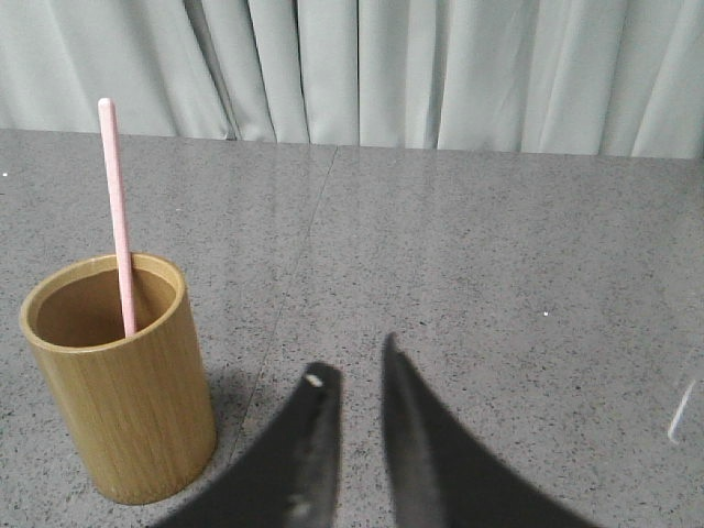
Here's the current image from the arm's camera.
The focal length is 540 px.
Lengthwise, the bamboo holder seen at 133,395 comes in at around 15 centimeters.
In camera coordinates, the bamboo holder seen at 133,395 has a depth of 28 centimeters.
